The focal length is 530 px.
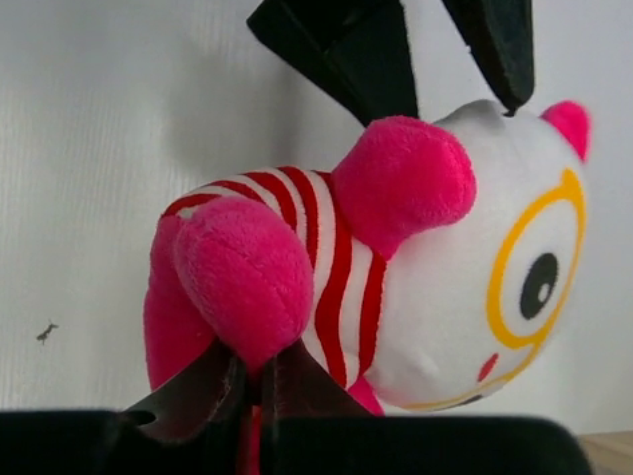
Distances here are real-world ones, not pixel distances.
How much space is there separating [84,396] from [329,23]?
0.755 feet

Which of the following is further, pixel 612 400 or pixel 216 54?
pixel 612 400

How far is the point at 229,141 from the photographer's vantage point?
1.051 feet

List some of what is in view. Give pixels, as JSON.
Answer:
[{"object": "striped toy", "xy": [321, 269]}]

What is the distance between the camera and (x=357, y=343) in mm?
151

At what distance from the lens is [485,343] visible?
16.7 cm

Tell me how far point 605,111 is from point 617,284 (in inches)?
5.19

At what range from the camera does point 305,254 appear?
0.392 ft

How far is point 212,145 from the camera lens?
12.46 inches

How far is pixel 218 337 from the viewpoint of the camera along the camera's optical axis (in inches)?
4.44

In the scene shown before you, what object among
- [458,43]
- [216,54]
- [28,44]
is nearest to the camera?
[28,44]

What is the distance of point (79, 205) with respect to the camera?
0.289 metres

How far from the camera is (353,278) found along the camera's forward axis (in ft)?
0.483

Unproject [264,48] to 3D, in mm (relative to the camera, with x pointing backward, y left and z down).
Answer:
(-332, 33, -118)

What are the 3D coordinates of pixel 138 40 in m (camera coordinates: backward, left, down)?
(-0.307, 0.105, -0.116)

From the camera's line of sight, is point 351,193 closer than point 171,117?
Yes

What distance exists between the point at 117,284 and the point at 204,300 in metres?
0.203

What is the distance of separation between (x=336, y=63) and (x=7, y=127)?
199 mm
